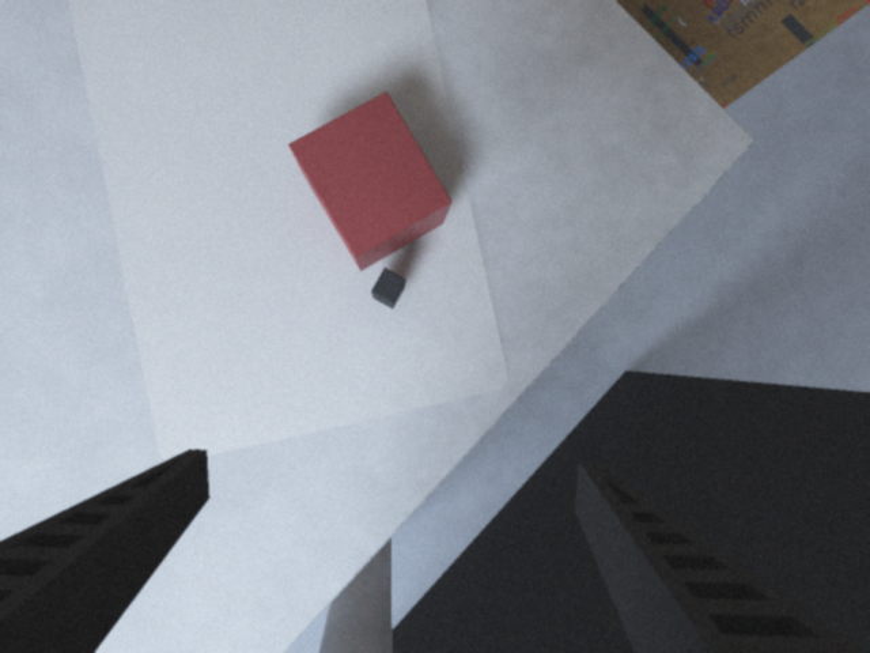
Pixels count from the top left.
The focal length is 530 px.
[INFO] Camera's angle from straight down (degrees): 5°
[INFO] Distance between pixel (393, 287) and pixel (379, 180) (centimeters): 6.9 centimetres
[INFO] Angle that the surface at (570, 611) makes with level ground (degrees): 90°
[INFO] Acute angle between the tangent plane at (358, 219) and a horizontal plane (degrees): 0°
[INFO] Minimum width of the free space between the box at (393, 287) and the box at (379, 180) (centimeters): 1.3 centimetres
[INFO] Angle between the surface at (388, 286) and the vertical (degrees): 90°
